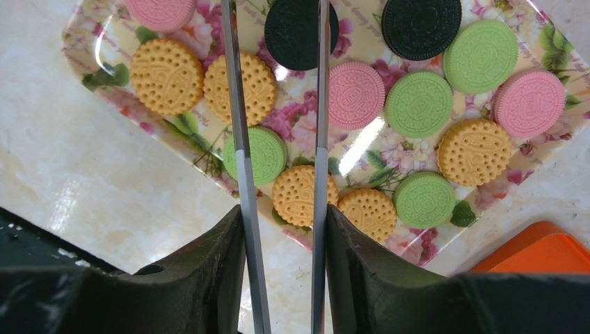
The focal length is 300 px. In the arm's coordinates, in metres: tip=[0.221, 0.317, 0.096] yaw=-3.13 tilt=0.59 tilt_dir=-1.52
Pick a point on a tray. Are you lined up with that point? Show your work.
Tray: pixel (376, 156)
Going straight down, the gripper lands at: (291, 172)
Gap right in the picture ≈ 0.061 m
Gap up in the picture ≈ 0.010 m
Picture right, in the arm's axes = (cos(yaw), sin(yaw)) = (cos(-3.13), sin(-3.13)) = (-1.000, -0.012)
Picture up, in the arm's axes = (-sin(yaw), cos(yaw)) = (0.012, -1.000)
Move = gap right * picture right + gap up * picture up = 0.061 * (-1.000, -0.012) + 0.010 * (0.012, -1.000) = (-0.061, -0.011) m
Target = tip + move = (0.221, 0.317) + (-0.061, -0.011) = (0.160, 0.306) m
Length of the move = sqrt((-0.061)^2 + (-0.011)^2) = 0.062 m
Lined up (within 0.02 m)? 0.062 >= 0.02, so no
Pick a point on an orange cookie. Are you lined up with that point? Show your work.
Orange cookie: pixel (293, 182)
Going straight down, the gripper lands at: (291, 172)
Gap right in the picture ≈ 0.002 m
Gap up in the picture ≈ -0.007 m
Picture right, in the arm's axes = (cos(yaw), sin(yaw)) = (cos(-3.13), sin(-3.13)) = (-1.000, -0.012)
Picture up, in the arm's axes = (-sin(yaw), cos(yaw)) = (0.012, -1.000)
Move = gap right * picture right + gap up * picture up = 0.002 * (-1.000, -0.012) + (-0.007) * (0.012, -1.000) = (-0.002, 0.007) m
Target = tip + move = (0.221, 0.317) + (-0.002, 0.007) = (0.219, 0.324) m
Length of the move = sqrt((-0.002)^2 + 0.007^2) = 0.007 m
Lined up (within 0.02 m)? 0.007 < 0.02, so yes
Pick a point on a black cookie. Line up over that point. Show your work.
Black cookie: pixel (421, 22)
Going straight down, the gripper lands at: (291, 172)
Gap right in the picture ≈ 0.077 m
Gap up in the picture ≈ 0.097 m
Picture right, in the arm's axes = (cos(yaw), sin(yaw)) = (cos(-3.13), sin(-3.13)) = (-1.000, -0.012)
Picture up, in the arm's axes = (-sin(yaw), cos(yaw)) = (0.012, -1.000)
Move = gap right * picture right + gap up * picture up = 0.077 * (-1.000, -0.012) + 0.097 * (0.012, -1.000) = (-0.076, -0.098) m
Target = tip + move = (0.221, 0.317) + (-0.076, -0.098) = (0.145, 0.219) m
Length of the move = sqrt((-0.076)^2 + (-0.098)^2) = 0.124 m
Lined up before the move (within 0.02 m)? 0.124 >= 0.02, so no
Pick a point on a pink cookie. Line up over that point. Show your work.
Pink cookie: pixel (357, 88)
Going straight down, the gripper lands at: (291, 172)
Gap right in the picture ≈ 0.043 m
Gap up in the picture ≈ 0.058 m
Picture right, in the arm's axes = (cos(yaw), sin(yaw)) = (cos(-3.13), sin(-3.13)) = (-1.000, -0.012)
Picture up, in the arm's axes = (-sin(yaw), cos(yaw)) = (0.012, -1.000)
Move = gap right * picture right + gap up * picture up = 0.043 * (-1.000, -0.012) + 0.058 * (0.012, -1.000) = (-0.042, -0.059) m
Target = tip + move = (0.221, 0.317) + (-0.042, -0.059) = (0.179, 0.258) m
Length of the move = sqrt((-0.042)^2 + (-0.059)^2) = 0.072 m
Lined up before the move (within 0.02 m)? 0.072 >= 0.02, so no
